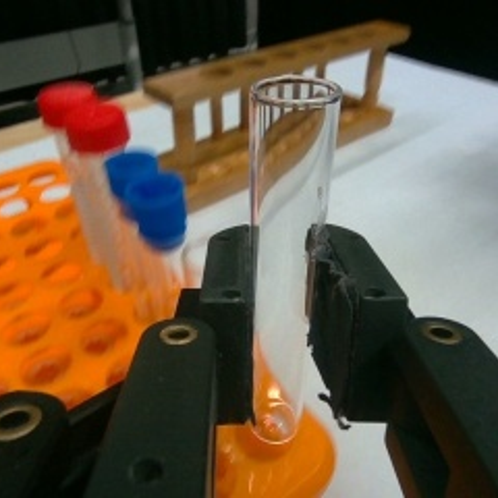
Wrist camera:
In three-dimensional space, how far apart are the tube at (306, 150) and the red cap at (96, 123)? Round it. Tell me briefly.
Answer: Roughly 0.09 metres in a straight line.
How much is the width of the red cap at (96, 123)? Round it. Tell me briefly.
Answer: About 0.02 metres, judging by the image.
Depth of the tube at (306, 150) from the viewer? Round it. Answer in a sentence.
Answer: That's 0.08 metres.
